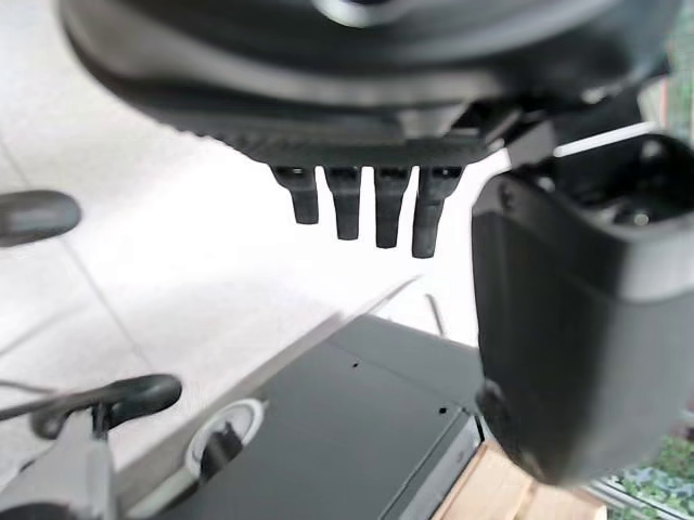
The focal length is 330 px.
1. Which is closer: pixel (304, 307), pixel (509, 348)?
pixel (509, 348)
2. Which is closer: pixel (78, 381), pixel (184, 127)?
pixel (184, 127)
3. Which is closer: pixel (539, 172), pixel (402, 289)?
pixel (539, 172)
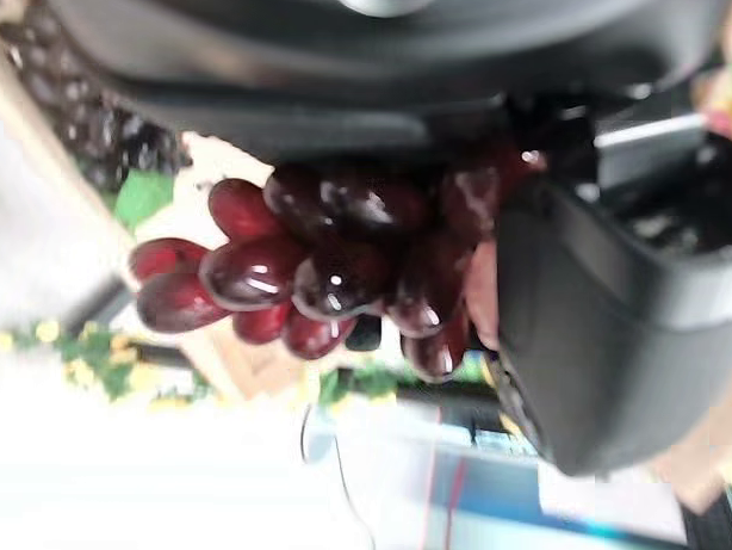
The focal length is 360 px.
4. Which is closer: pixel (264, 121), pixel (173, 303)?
pixel (264, 121)
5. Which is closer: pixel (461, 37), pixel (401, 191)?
pixel (461, 37)
